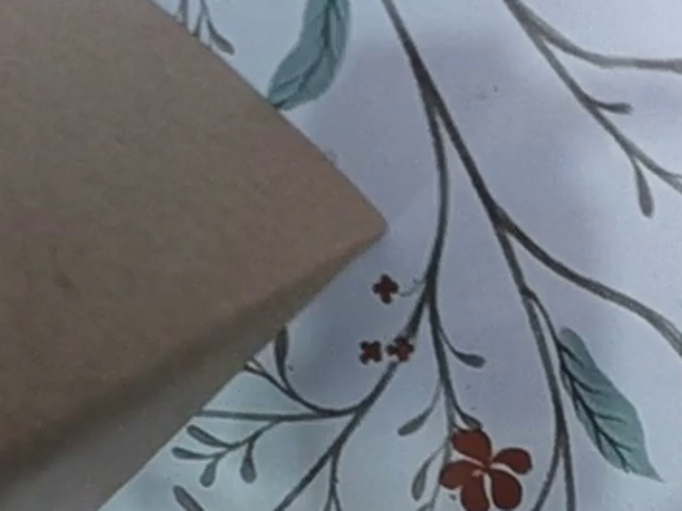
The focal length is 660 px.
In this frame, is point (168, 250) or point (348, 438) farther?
point (348, 438)

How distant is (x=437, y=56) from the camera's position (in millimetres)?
93

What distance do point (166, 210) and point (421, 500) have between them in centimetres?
7.0

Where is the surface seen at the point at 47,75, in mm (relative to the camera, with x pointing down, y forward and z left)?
(-19, 61, 30)

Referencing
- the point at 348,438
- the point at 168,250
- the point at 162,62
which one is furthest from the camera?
the point at 348,438

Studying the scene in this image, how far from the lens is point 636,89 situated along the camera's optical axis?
0.279 feet

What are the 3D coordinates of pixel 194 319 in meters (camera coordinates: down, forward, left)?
(0.005, 0.053, 0.012)

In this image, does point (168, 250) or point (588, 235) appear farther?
point (588, 235)

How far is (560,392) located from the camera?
9.5 cm

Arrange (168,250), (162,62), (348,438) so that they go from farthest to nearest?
1. (348,438)
2. (162,62)
3. (168,250)

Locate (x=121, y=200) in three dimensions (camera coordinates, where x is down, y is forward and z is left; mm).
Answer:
(-5, 56, 19)

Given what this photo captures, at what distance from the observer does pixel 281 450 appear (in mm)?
111

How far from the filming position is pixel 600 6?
8.4 cm

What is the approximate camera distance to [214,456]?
0.115 meters

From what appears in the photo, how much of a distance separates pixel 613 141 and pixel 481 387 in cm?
4.1

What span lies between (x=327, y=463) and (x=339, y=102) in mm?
60

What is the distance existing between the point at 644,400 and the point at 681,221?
0.027m

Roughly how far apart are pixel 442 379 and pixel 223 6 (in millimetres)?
69

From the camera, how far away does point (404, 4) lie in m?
0.093

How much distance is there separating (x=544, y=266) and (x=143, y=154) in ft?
0.193

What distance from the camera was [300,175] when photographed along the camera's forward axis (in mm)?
89

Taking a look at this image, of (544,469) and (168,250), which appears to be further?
(544,469)

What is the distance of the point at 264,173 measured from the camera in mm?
82
